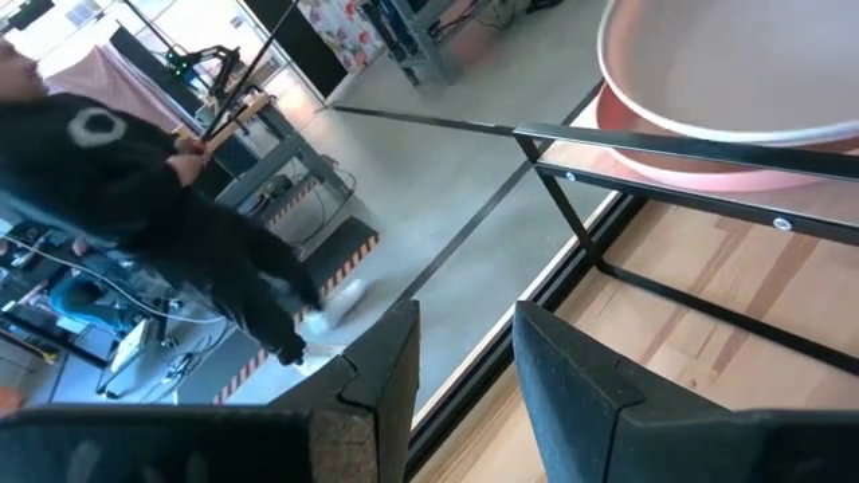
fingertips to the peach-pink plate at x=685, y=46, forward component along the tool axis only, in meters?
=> Approximately 0.199 m
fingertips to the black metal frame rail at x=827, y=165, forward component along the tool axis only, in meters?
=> Approximately 0.067 m
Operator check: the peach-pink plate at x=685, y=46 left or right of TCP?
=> Right
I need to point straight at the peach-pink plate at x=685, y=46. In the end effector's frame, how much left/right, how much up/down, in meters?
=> Right 0.147 m and up 0.080 m
